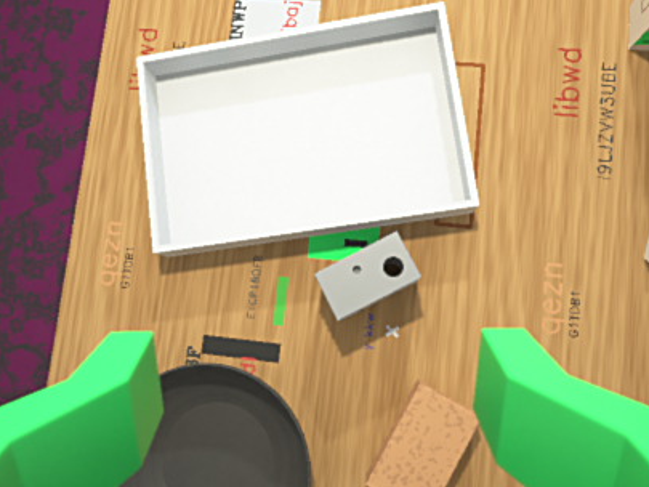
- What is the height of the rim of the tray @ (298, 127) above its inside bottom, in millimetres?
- 25 millimetres
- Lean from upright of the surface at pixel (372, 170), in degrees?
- 90°
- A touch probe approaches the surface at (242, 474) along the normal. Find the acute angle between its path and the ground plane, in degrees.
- 90°
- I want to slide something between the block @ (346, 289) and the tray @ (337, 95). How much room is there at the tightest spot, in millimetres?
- 13 millimetres
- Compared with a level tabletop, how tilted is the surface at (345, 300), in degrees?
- 0°
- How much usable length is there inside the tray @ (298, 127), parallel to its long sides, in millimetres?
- 228 millimetres
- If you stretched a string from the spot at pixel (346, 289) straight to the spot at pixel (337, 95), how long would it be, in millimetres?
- 161 millimetres
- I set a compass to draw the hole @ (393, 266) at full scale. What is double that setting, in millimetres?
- 14 millimetres
